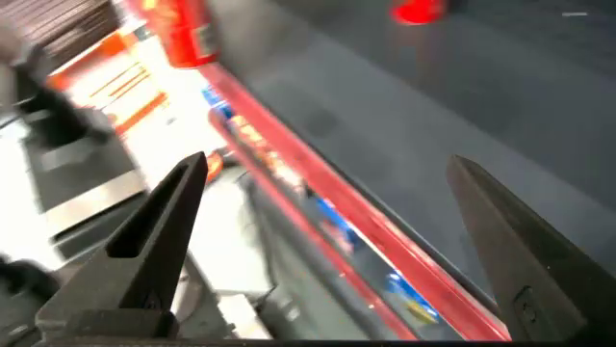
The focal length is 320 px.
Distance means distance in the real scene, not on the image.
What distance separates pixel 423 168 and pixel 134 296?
0.949ft

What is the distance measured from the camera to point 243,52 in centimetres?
44.2

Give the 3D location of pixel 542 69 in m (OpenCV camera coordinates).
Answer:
(0.261, -0.114, 0.344)

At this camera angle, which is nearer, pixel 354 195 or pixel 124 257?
pixel 124 257

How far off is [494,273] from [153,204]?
104mm

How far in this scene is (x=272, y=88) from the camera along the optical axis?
0.40 metres

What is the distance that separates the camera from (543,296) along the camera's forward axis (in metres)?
0.07

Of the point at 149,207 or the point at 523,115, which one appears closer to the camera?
the point at 149,207

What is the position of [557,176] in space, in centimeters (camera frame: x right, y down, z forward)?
(23.0, 0.4, 28.5)

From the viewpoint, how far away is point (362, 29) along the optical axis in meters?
0.43

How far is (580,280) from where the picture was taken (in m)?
0.07

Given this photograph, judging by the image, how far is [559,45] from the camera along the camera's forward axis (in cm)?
35.6

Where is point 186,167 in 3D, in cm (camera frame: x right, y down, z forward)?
(-4.2, -0.2, 11.0)

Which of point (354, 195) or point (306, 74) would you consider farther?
point (306, 74)

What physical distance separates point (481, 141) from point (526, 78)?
0.329 ft

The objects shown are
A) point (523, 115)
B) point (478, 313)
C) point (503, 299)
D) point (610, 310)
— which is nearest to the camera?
point (610, 310)

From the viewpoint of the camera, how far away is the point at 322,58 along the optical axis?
1.351 ft

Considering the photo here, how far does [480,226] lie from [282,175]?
0.66m

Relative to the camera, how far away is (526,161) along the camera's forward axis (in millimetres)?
297

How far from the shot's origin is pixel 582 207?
0.27 meters

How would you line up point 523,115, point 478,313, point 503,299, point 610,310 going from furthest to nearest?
1. point 523,115
2. point 478,313
3. point 503,299
4. point 610,310

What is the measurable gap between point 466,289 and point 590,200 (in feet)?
0.45

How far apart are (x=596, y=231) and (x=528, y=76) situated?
17.7cm
